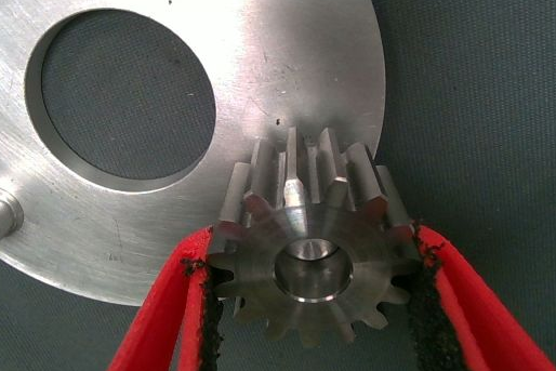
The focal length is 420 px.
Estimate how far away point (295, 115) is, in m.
0.110
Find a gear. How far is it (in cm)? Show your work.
Pixel: (313, 249)
Opposite edges: (222, 210), (416, 268)
Apparent size = sqrt((416 - 222)^2 + (268 - 210)^2) = 202 px
True size ≈ 3.9 cm
Depth = focal length * true size / apparent size = 420 * 3.9 / 202 = 8.1 cm
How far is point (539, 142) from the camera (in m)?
0.118
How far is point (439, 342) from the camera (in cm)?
7.2
